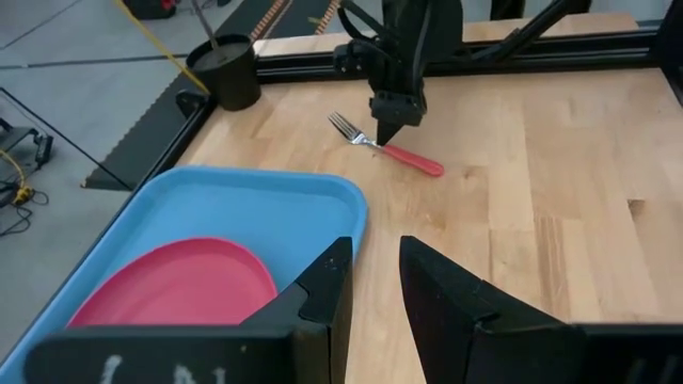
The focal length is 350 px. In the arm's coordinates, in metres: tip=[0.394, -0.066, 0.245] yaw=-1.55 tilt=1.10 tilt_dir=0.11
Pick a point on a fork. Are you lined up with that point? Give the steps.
Fork: pixel (428, 165)
Spot straight below the gripper: below the image
Error right in the image ≈ 0.062 m
Error up in the image ≈ 0.277 m
Image right, in the arm's axes = (cos(yaw), sin(yaw)) = (cos(-1.55), sin(-1.55)) = (0.021, -1.000)
Image up, in the arm's axes = (-sin(yaw), cos(yaw)) = (1.000, 0.021)
Move = error right × image right + error up × image up = 0.062 × (0.021, -1.000) + 0.277 × (1.000, 0.021) = (0.278, -0.056) m
New position = tip + move = (0.394, -0.066) + (0.278, -0.056) = (0.672, -0.122) m
Distance to move = √(0.278² + (-0.056)²) = 0.284 m
Lined up (within 0.02 m)? 0.284 ≥ 0.02, so no
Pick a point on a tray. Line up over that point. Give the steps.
Tray: pixel (283, 212)
Spot straight below the gripper: below the image
Error right in the image ≈ -0.135 m
Error up in the image ≈ 0.236 m
Image right, in the arm's axes = (cos(yaw), sin(yaw)) = (cos(-1.55), sin(-1.55)) = (0.021, -1.000)
Image up, in the arm's axes = (-sin(yaw), cos(yaw)) = (1.000, 0.021)
Move = error right × image right + error up × image up = -0.135 × (0.021, -1.000) + 0.236 × (1.000, 0.021) = (0.233, 0.140) m
New position = tip + move = (0.394, -0.066) + (0.233, 0.140) = (0.627, 0.074) m
Distance to move = √(0.233² + 0.140²) = 0.272 m
Already lined up (within 0.02 m)? 0.272 ≥ 0.02, so no
